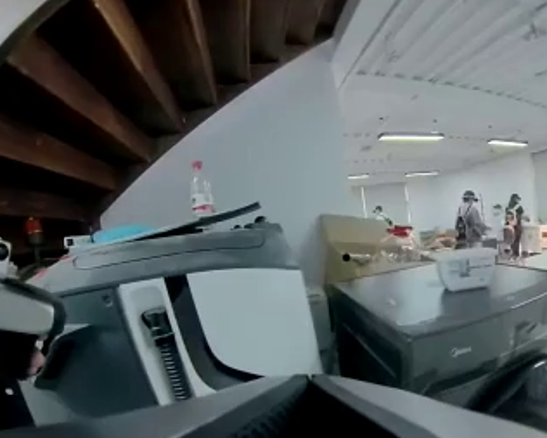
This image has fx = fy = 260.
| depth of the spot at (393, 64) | 237.9 cm |
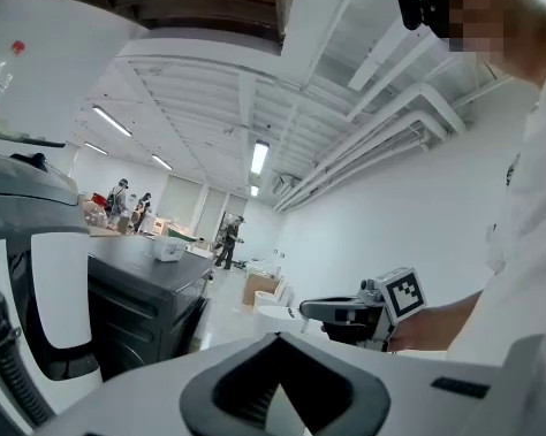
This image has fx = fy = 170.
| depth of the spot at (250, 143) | 285.6 cm |
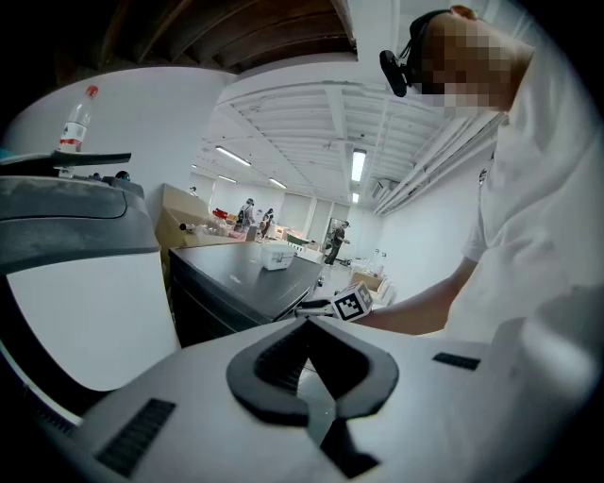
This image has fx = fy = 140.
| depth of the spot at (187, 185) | 114.3 cm |
